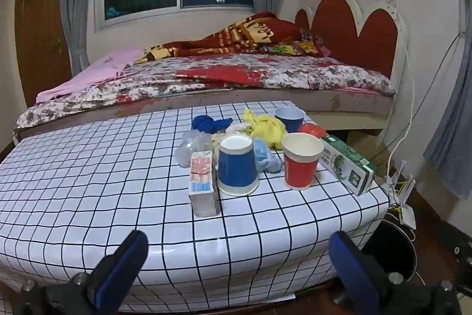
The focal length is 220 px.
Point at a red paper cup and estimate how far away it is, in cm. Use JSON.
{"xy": [302, 148], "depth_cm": 33.3}
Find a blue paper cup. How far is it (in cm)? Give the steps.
Location: (237, 178)
Edge pixels: (238, 134), (238, 195)
Apparent size = 195 - 134 = 61 px
True size ≈ 9.9 cm
Depth = focal length * true size / apparent size = 220 * 9.9 / 61 = 35.7 cm
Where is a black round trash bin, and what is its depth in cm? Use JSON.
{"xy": [389, 244], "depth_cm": 52.7}
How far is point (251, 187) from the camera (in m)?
0.355
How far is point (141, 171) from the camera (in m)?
0.410
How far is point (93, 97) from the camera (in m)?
0.646
